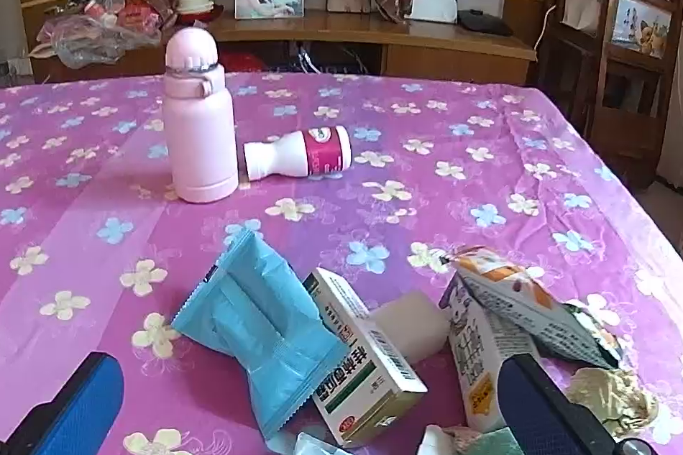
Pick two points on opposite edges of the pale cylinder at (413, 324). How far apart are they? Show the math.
True size ≈ 4.4 cm
Edges: (396, 298), (433, 354)
Apparent size = sqrt((433 - 396)^2 + (354 - 298)^2) = 67 px
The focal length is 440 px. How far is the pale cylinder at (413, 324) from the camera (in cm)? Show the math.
Depth = focal length * true size / apparent size = 440 * 4.4 / 67 = 28.9 cm
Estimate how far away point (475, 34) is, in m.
1.41
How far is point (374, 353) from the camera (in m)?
0.22
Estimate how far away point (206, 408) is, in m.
0.25
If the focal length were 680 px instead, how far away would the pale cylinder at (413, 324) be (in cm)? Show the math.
Depth = focal length * true size / apparent size = 680 * 4.4 / 67 = 44.7 cm
